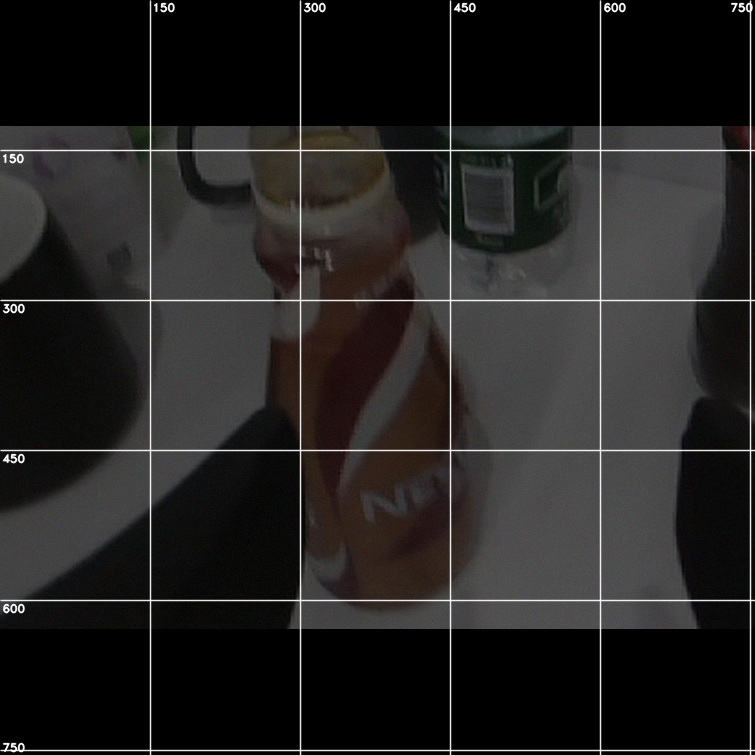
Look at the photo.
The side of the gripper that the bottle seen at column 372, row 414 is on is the left.
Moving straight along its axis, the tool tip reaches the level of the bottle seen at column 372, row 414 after 3 in.
